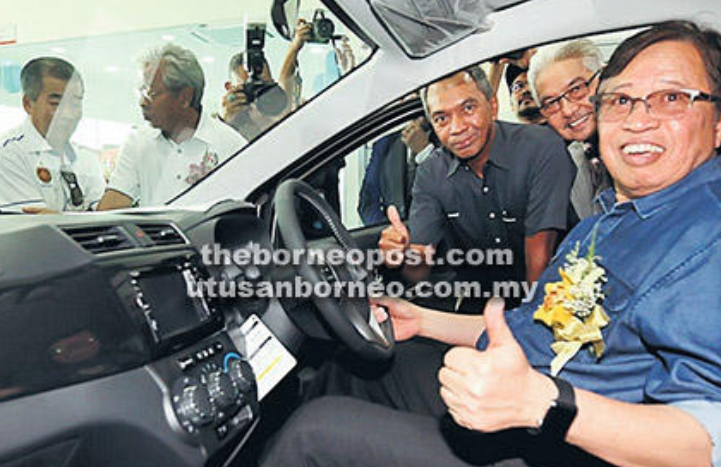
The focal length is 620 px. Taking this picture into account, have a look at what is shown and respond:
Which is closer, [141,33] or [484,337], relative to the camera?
[484,337]

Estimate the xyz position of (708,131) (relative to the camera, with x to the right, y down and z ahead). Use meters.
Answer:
(0.68, -0.20, 1.22)

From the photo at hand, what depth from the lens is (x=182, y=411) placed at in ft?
3.71

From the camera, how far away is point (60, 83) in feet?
9.20

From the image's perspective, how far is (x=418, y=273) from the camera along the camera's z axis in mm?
2549

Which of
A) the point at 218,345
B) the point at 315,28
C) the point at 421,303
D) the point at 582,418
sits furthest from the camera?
the point at 421,303

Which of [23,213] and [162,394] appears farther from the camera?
[23,213]

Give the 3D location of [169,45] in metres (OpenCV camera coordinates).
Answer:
(-0.81, -0.79, 2.70)

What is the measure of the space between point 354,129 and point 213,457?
4.03 ft

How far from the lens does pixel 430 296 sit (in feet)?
8.26

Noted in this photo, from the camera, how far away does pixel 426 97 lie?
219 centimetres

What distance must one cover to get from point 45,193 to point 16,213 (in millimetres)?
920

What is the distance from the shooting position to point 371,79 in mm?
2052

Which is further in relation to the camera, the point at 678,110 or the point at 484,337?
the point at 484,337

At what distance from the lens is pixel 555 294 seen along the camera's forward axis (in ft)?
4.17

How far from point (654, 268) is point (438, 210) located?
63.2 inches

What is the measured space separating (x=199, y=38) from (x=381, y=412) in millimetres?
2968

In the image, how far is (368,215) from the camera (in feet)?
9.03

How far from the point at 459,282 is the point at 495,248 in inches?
8.5

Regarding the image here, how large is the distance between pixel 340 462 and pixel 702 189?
2.92ft

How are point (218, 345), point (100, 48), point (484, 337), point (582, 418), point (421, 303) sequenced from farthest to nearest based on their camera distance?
point (100, 48)
point (421, 303)
point (484, 337)
point (218, 345)
point (582, 418)

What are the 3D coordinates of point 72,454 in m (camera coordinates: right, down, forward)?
(-0.48, 0.37, 1.01)

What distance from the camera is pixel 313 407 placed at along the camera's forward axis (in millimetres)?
1411
